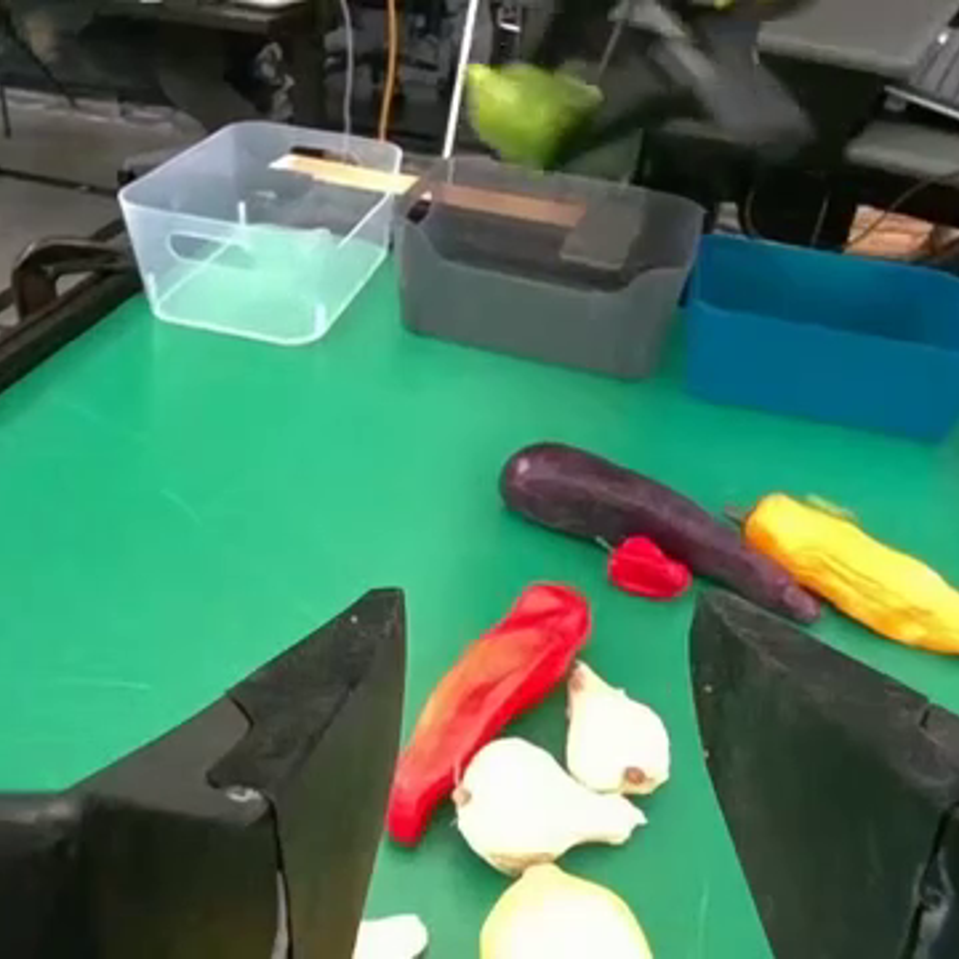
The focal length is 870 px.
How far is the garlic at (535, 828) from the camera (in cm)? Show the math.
Real span: about 3.7 cm
Endpoints: (509, 874), (567, 775)
Span in the image = sqrt((567 - 509)^2 + (874 - 775)^2) = 115 px
Depth = focal length * real span / span in the image = 870 * 3.7 / 115 = 28.0 cm
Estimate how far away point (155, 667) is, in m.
0.358
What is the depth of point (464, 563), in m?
0.422
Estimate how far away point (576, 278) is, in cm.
61.1
